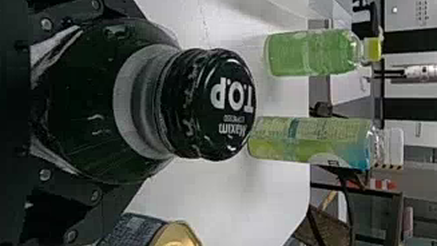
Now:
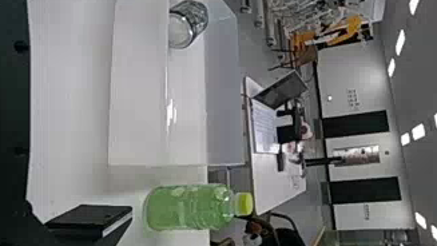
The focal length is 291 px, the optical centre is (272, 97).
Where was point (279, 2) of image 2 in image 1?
out of view
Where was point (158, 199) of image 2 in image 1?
[279, 42]
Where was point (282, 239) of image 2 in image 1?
hidden
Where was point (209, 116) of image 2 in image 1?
out of view
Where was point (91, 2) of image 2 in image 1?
out of view
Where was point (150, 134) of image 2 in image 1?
out of view
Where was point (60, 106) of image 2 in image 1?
out of view
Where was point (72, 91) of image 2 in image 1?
out of view
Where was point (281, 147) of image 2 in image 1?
hidden
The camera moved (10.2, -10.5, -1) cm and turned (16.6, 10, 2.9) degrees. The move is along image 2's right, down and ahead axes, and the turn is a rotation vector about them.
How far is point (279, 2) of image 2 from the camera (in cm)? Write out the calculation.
Same point in image 1: out of view, so can't triangulate
Depth by eye ~ 479.1 cm
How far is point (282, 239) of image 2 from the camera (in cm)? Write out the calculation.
Same point in image 1: hidden, so can't triangulate
Depth by eye ~ 163.1 cm
